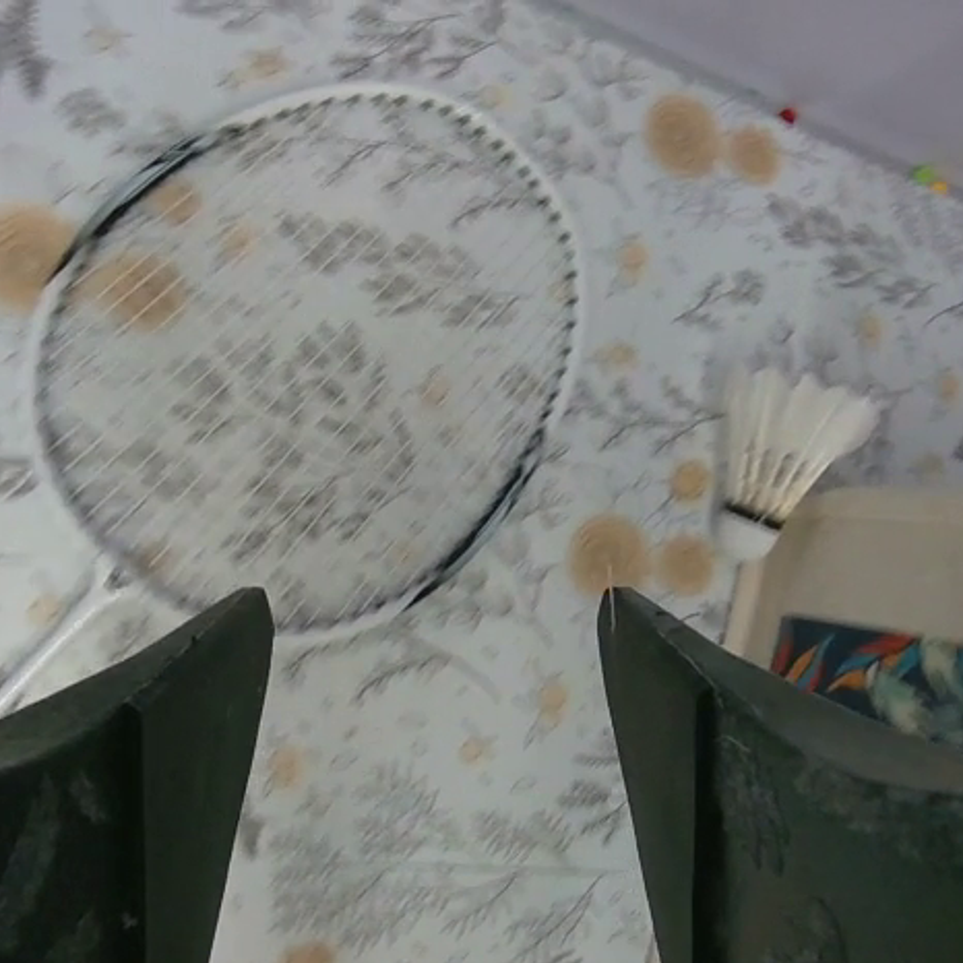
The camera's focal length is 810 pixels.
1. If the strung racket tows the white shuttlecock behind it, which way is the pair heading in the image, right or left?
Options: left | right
left
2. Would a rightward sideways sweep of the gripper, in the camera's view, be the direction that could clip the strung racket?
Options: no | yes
no
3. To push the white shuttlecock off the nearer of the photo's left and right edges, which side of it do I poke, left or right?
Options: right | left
left
